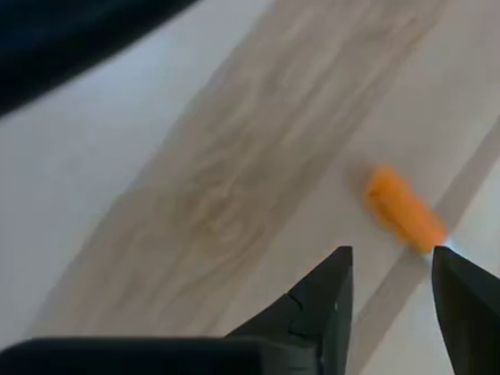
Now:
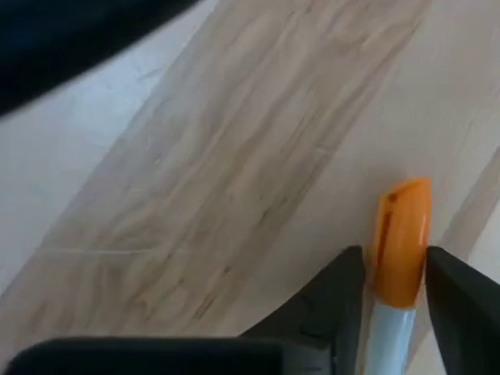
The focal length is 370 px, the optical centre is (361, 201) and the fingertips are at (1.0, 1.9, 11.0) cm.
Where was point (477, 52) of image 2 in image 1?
[481, 47]
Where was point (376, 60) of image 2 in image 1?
[397, 50]
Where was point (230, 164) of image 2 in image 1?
[275, 134]
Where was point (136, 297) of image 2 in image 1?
[203, 223]
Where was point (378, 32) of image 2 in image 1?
[403, 23]
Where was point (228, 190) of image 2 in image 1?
[275, 150]
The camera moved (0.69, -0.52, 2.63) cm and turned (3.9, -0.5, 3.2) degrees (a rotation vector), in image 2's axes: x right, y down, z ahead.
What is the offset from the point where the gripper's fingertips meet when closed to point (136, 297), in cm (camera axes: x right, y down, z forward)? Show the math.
In image 1: (203, 223)
Lens distortion: small
With the camera's turn undone = (203, 223) rotated by (-3.9, 0.5, -3.2) degrees = (208, 257)
Disparity in x = 208 − 136 = 72 px
Pixels from centre = 208 − 361 = -153 px
Depth = (focal length × move right − pixels from centre × move ahead) / disparity = (370 × 0.69 − (-153) × 2.63) / 72 = (255.3 − (-402.39)) / 72 = 657.69 / 72 = 9.1 cm
Right of the camera = (x − centre x) × depth / focal length = (136 − 361) × 9.1 / 370 = -5.5 cm
Down from the camera = (y − centre y) × depth / focal length = (297 − 201) × 9.1 / 370 = 2.4 cm
Offset = (right, down, depth) − fingertips = (-5.5, 2.4, 9.1) − (1.0, 1.9, 11.0) = (-6.5, 0.5, -1.9) cm
Would closing now pinch that exact spot? no
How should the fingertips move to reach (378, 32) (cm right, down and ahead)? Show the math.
In image 1: (403, 23)
Lens distortion: small
With the camera's turn undone = (403, 23) rotated by (-3.9, 0.5, -3.2) degrees = (396, 51)
Disparity in y = 51 − 32 = 19 px
Pixels from centre = 51 − 201 = -150 px
Depth = (focal length × move down − pixels from centre × move ahead) / disparity = (370 × (-0.52) − (-150) × 2.63) / 19 = (-192.4 − (-394.5)) / 19 = 202.1 / 19 = 10.6 cm
Right of the camera = (x − centre x) × depth / focal length = (378 − 361) × 10.6 / 370 = 0.5 cm
Down from the camera = (y − centre y) × depth / focal length = (32 − 201) × 10.6 / 370 = -4.8 cm
Offset = (right, down, depth) − fingertips = (0.5, -4.8, 10.6) − (1.0, 1.9, 11.0) = (-0.5, -6.7, -0.4) cm
Would closing now pinch that exact spot? no
